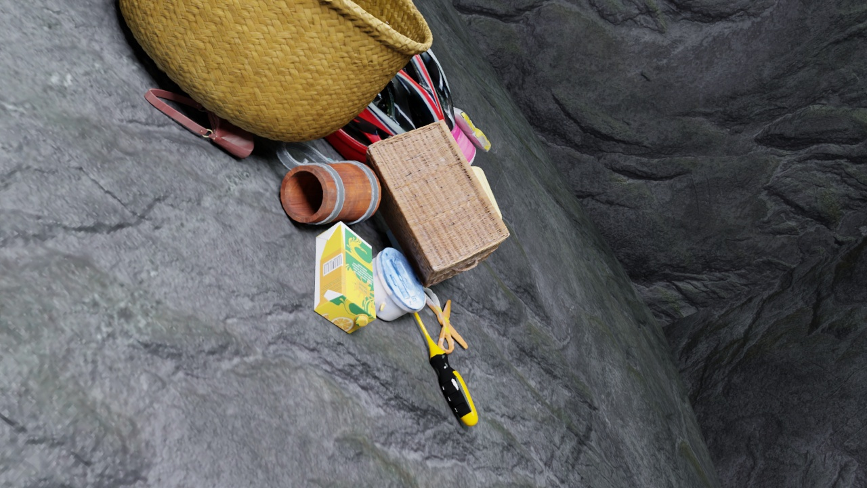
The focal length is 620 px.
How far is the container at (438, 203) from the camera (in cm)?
83.8
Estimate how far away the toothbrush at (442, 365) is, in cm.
84.5
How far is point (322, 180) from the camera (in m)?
0.72
